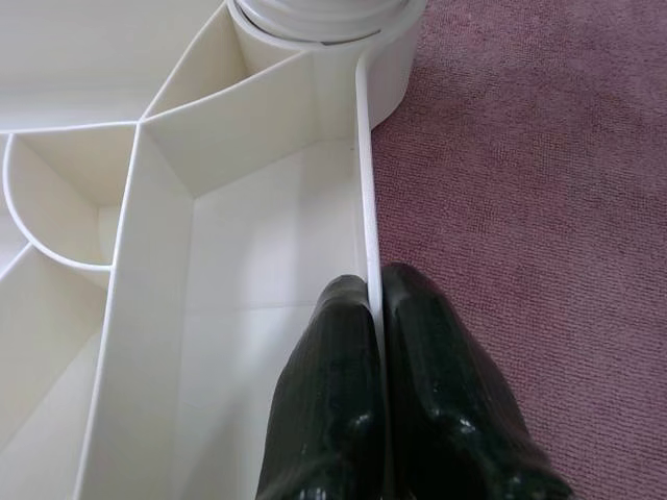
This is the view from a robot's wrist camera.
Query: Checking: how far is the spot at (566, 215) from my camera right now? (Unit: millimetres)
Result: I'd say 144 mm.
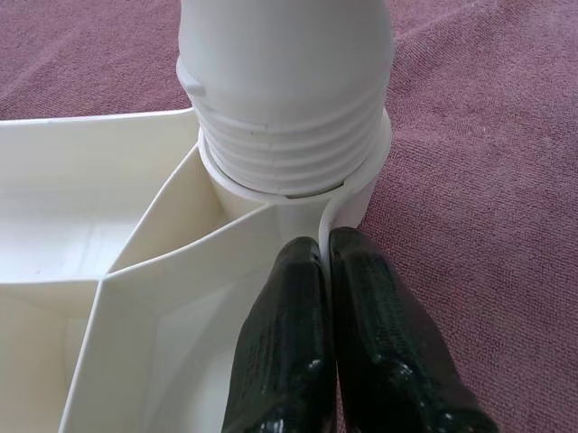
Query: Checking: how far is the spot at (484, 138) from my camera right now? (Unit: millimetres)
Result: I'd say 151 mm.
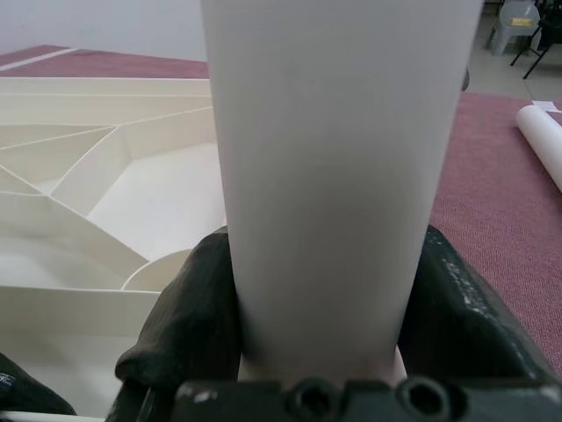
Query: Checking: how far is the spot at (295, 189) from my camera right now? (Unit: millimetres)
Result: I'd say 54 mm.
